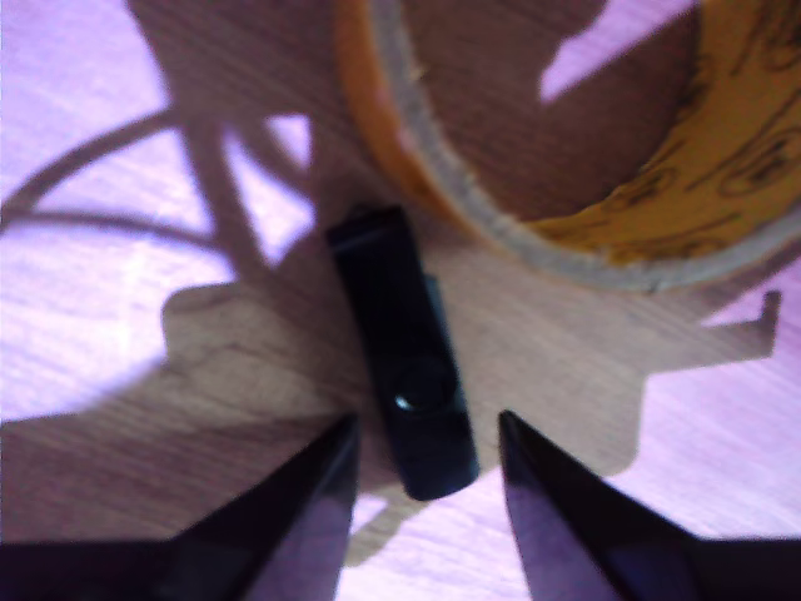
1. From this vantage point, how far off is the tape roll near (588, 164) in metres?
Looks like 0.131 m.
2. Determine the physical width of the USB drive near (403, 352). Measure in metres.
About 0.018 m.
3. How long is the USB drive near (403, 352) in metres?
I'd put the USB drive near (403, 352) at 0.069 m.
